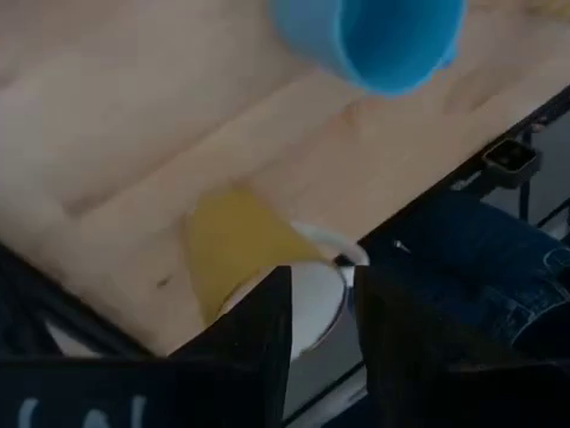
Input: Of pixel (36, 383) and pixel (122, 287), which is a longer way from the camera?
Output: Seen from the camera, of pixel (36, 383) and pixel (122, 287) the further one is pixel (122, 287).
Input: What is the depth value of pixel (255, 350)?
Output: From the lens, pixel (255, 350) is about 2.4 inches away.
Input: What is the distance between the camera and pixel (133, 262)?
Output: The depth of pixel (133, 262) is 12.6 inches.
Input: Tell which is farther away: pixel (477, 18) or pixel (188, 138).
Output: Of pixel (477, 18) and pixel (188, 138), the more remote from the camera is pixel (477, 18).
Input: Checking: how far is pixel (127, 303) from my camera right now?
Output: From where the picture was taken, pixel (127, 303) is about 13.3 inches away.
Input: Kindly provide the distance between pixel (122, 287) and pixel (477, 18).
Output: The straight-line distance between pixel (122, 287) and pixel (477, 18) is 15.6 inches.
